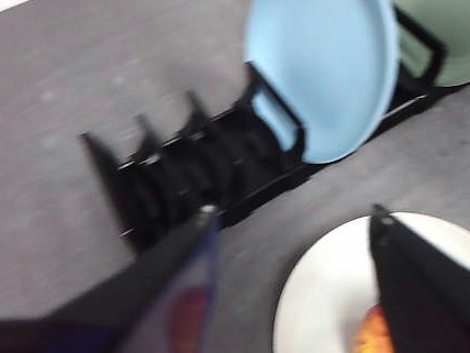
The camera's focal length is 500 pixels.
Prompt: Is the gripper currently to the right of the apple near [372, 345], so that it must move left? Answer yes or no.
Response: No.

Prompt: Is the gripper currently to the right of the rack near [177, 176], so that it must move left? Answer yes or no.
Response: Yes.

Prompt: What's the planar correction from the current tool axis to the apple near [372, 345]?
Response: Right 0.054 m; down 0.191 m.

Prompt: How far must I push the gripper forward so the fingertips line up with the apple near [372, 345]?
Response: 0.151 m.

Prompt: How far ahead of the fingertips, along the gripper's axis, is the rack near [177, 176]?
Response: 0.323 m.

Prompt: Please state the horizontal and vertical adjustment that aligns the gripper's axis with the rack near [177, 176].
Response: Left 0.114 m; down 0.149 m.

